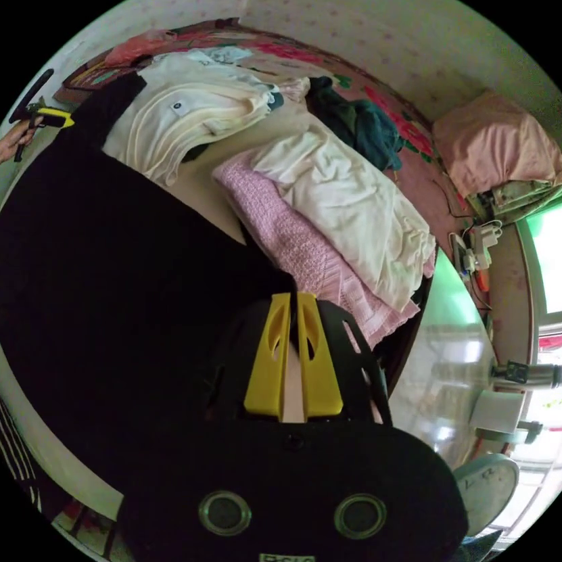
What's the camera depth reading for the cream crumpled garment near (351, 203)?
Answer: Roughly 9.5 inches.
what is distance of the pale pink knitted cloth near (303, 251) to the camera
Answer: Roughly 9.1 inches.
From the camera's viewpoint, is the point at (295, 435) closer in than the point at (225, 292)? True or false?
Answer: True.
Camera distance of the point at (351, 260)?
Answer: Roughly 9.3 inches.
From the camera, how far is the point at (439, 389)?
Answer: Roughly 9.9 inches.
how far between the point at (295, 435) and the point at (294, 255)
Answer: Roughly 8.1 inches.
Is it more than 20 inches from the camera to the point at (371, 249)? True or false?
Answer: False.
